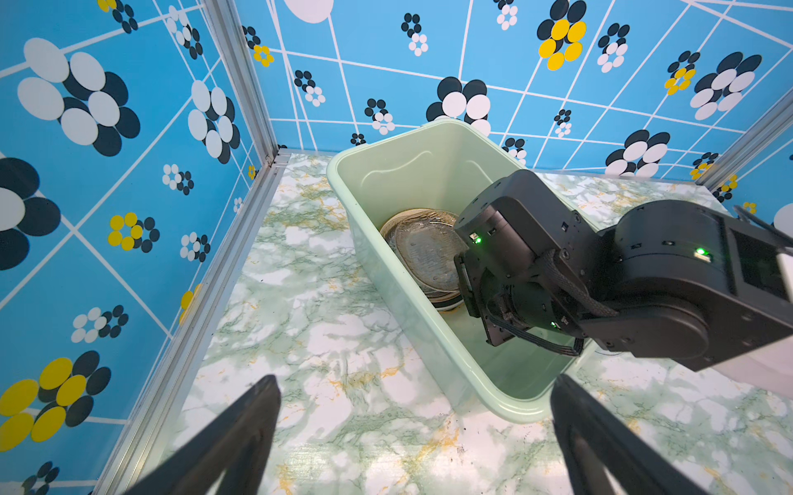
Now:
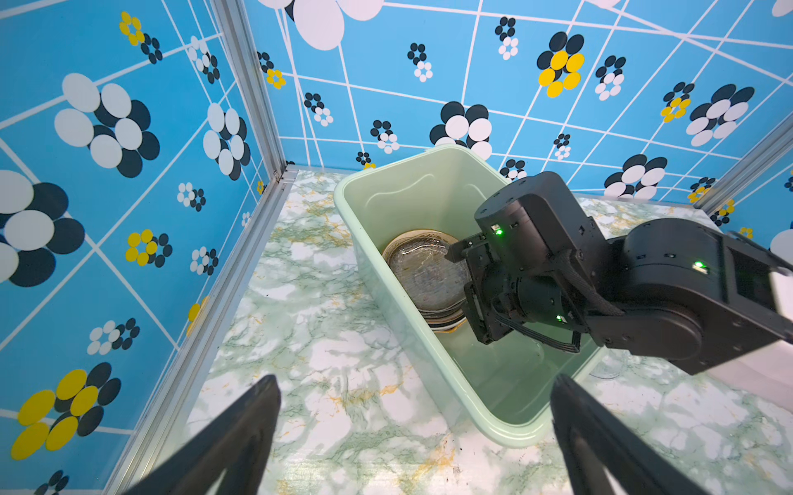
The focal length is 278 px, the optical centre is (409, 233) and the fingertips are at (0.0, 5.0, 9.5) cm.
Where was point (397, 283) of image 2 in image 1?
[396, 259]
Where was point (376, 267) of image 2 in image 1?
[374, 242]
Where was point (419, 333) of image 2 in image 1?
[421, 312]
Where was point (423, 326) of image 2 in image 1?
[426, 305]
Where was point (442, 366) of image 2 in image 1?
[447, 343]
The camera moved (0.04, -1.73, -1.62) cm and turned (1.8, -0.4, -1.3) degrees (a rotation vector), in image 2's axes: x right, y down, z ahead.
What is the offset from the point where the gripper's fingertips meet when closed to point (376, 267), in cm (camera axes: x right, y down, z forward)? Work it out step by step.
Same point in image 1: (374, 242)
Lens distortion: small, but non-square pixels can throw off triangulation
Estimated depth ~ 31.4 cm
Right of the camera ~ -3.7 cm
Down from the camera ~ 3.6 cm
From the fingertips = (right, down, depth) - fingertips = (-3.7, 3.6, 31.4) - (0.0, 5.0, 9.5) = (-3.7, -1.4, 21.9) cm
Would the fingertips close on that exact spot? no
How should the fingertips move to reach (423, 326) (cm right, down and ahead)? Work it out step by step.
Same point in image 1: (426, 305)
Lens distortion: small, but non-square pixels can throw off triangulation
Estimated depth ~ 27.8 cm
Right of the camera ~ 1.4 cm
Down from the camera ~ 8.8 cm
From the fingertips = (right, down, depth) - fingertips = (1.4, 8.8, 27.8) - (0.0, 5.0, 9.5) = (1.4, 3.8, 18.3) cm
Would the fingertips close on that exact spot? no
